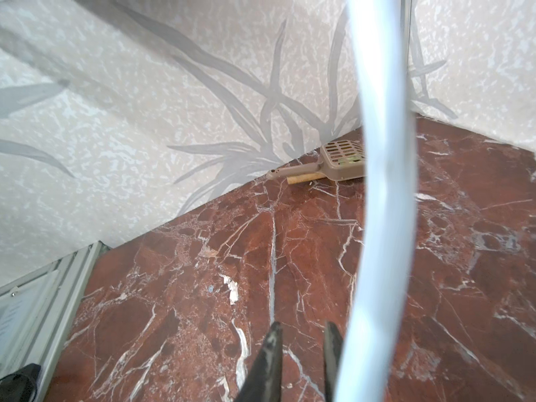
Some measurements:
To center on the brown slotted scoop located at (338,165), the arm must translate right.
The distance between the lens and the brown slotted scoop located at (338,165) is 36.6cm.
